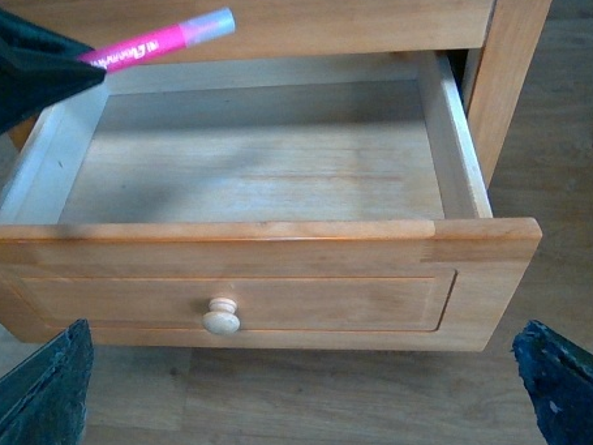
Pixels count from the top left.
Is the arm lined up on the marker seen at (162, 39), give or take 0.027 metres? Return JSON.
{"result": false}
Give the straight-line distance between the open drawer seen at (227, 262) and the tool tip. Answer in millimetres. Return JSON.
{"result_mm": 216}
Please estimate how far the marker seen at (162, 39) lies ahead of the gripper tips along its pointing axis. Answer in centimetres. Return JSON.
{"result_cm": 22.4}
